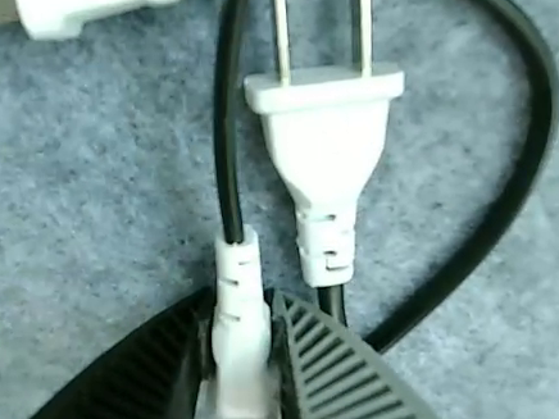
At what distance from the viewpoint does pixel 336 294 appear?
0.420 feet

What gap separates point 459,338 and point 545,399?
2.9 cm

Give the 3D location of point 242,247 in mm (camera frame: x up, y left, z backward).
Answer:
(-7, 7, -110)

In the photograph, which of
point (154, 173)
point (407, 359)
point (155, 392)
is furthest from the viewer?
point (407, 359)

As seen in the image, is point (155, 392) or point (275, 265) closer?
point (155, 392)

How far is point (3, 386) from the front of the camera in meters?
0.137

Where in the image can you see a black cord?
[535, 149]

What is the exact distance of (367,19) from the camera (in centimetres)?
10.7

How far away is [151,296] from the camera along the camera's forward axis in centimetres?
13.1

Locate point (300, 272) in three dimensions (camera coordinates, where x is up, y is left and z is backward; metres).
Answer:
(-0.015, -0.005, -0.134)

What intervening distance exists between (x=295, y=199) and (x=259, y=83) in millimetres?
24

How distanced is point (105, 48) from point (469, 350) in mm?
107

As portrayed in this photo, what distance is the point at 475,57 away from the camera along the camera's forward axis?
116 millimetres

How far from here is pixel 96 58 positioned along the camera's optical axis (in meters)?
0.111

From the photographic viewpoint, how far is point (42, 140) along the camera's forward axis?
11.5 cm

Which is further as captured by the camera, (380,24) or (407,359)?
(407,359)

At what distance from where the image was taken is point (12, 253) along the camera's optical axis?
124 mm

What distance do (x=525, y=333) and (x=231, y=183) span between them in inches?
3.22
